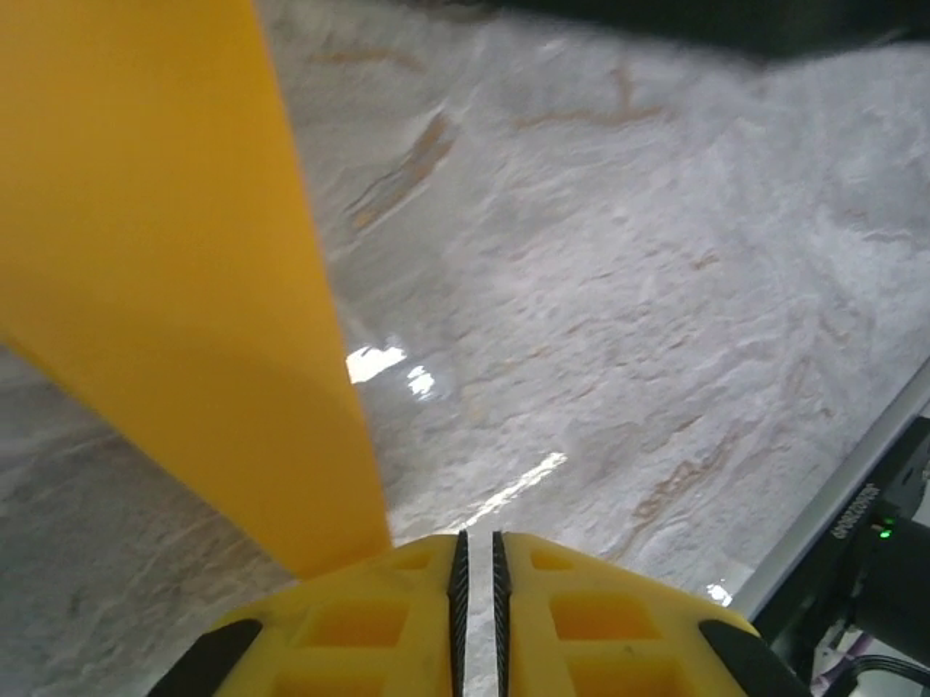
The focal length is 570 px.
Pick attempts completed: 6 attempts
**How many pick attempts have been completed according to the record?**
According to the record, 6 attempts have been completed.

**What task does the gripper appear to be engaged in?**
Possibly approaching a flat panel

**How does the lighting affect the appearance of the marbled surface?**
The lighting produces bright, glossy reflections on the marbled surface.

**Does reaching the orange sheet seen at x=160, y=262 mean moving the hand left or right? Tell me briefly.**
Easy: left.

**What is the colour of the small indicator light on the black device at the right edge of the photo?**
The small indicator light is green.

